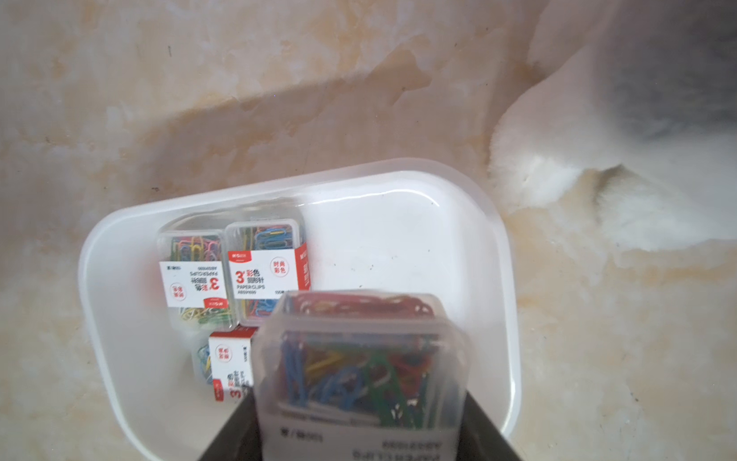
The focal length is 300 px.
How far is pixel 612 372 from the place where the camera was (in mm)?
220

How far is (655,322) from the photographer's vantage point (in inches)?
8.32

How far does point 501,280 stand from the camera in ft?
0.49

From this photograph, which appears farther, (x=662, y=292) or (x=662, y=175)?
(x=662, y=292)

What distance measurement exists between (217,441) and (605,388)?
0.26m

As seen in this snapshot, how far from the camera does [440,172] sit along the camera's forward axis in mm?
143

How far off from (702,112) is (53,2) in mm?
376

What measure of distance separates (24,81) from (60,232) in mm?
113

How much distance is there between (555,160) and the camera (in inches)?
6.23

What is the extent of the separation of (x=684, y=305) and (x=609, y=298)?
4.5 centimetres

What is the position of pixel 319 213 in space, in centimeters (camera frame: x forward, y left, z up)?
(21.5, 3.6, 1.2)

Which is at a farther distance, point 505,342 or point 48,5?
point 48,5

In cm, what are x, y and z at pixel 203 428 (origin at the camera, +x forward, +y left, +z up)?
(20.8, 11.8, -13.1)

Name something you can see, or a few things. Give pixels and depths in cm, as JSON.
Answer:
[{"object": "plush dog", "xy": [616, 204], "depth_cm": 18.4}]

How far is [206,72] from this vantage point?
0.21m

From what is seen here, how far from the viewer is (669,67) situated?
9.8 cm

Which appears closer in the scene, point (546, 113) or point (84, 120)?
point (546, 113)

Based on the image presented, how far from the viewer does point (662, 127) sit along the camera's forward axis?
0.349 ft
